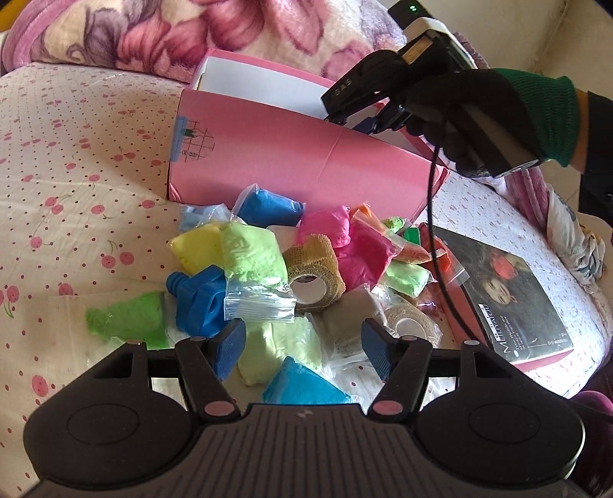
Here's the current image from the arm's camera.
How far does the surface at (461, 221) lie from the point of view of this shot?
Approx. 483 millimetres.

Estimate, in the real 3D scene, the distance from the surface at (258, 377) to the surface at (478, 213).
Approx. 603 millimetres.

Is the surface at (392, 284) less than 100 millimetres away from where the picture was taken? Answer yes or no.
No.

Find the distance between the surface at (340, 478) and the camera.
Approx. 40 millimetres.

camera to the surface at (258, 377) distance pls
Approx. 157 millimetres.

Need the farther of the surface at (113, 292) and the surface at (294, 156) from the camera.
The surface at (294, 156).

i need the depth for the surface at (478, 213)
Approx. 557 millimetres.

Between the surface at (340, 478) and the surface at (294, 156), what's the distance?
Approx. 229 millimetres.

